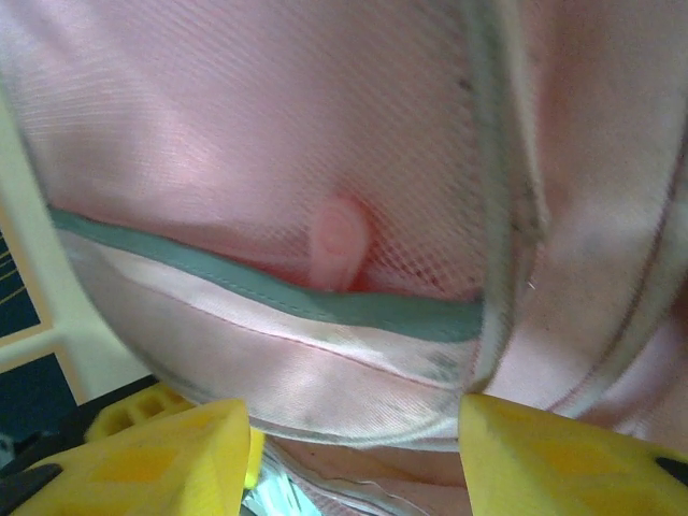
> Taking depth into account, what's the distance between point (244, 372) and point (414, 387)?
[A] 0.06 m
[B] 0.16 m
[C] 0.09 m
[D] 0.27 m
A
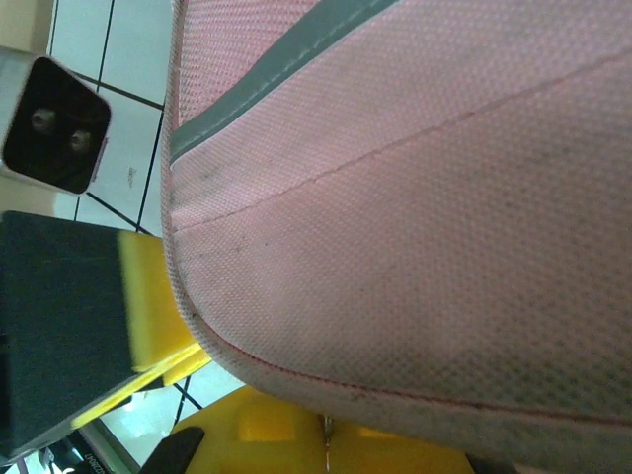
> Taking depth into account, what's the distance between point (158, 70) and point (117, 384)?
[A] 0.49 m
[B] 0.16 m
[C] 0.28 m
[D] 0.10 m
C
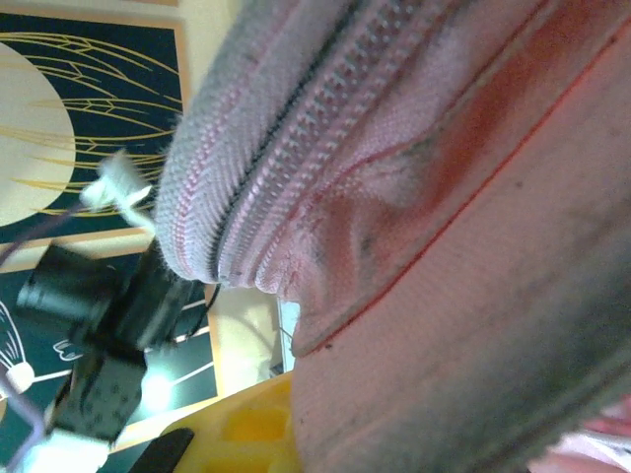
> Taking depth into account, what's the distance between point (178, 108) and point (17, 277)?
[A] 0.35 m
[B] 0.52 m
A
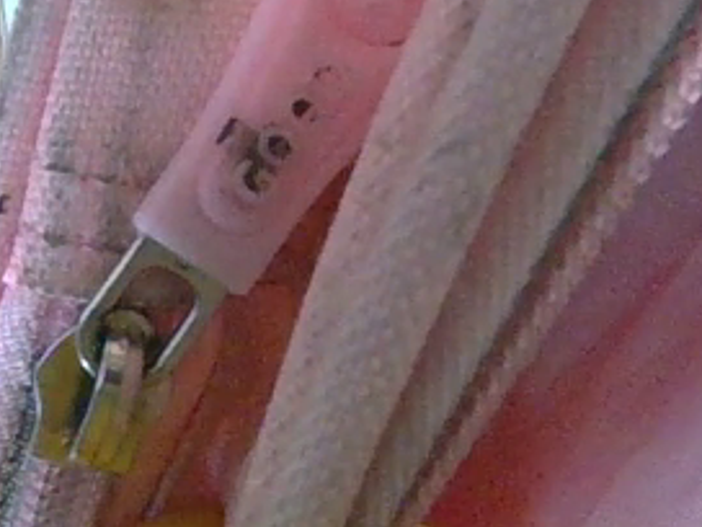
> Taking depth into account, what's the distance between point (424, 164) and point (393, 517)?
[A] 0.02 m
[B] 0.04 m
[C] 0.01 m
A
